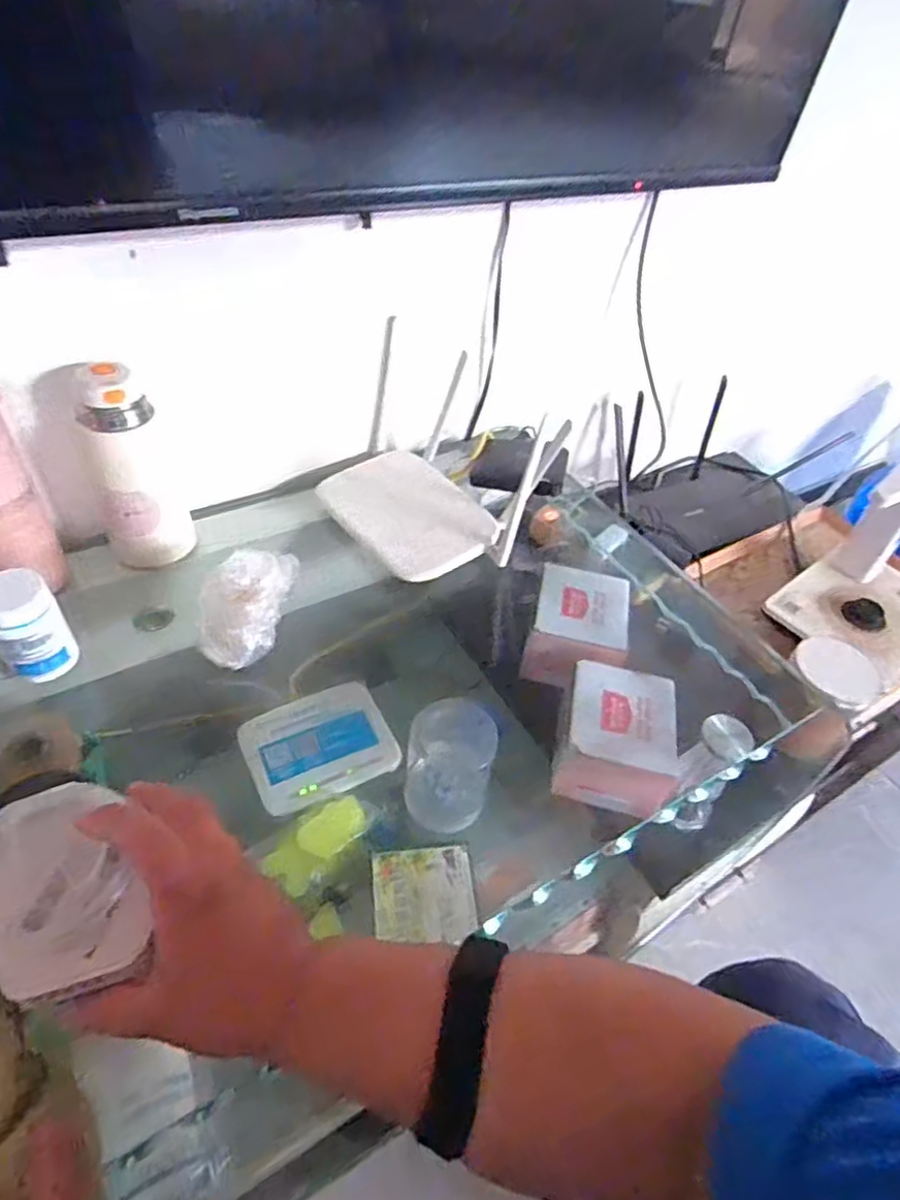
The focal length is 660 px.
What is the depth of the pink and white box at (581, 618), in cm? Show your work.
Edge pixels: (589, 571), (563, 688)
Physical span ≈ 14.2 cm
Span in pixels = √((589 - 563)² + (688 - 571)²) = 120 px
Depth = focal length · physical span / span in pixels = 660 · 14.2 / 120 = 78.1 cm
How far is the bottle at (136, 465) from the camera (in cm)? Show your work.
Edge pixels: (104, 361), (162, 567)
Physical span ≈ 20.0 cm
Span in pixels = √((162 - 104)² + (567 - 361)²) = 214 px
Depth = focal length · physical span / span in pixels = 660 · 20.0 / 214 = 61.7 cm
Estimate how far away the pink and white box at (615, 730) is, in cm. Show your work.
Edge pixels: (615, 666), (615, 812)
Physical span ≈ 15.1 cm
Span in pixels = 812 - 666 = 146 px
Depth = focal length · physical span / span in pixels = 660 · 15.1 / 146 = 68.3 cm
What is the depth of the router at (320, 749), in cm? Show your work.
Edge pixels: (250, 774), (385, 720)
Physical span ≈ 15.7 cm
Span in pixels = √((385 - 250)² + (774 - 720)²) = 145 px
Depth = focal length · physical span / span in pixels = 660 · 15.7 / 145 = 71.5 cm
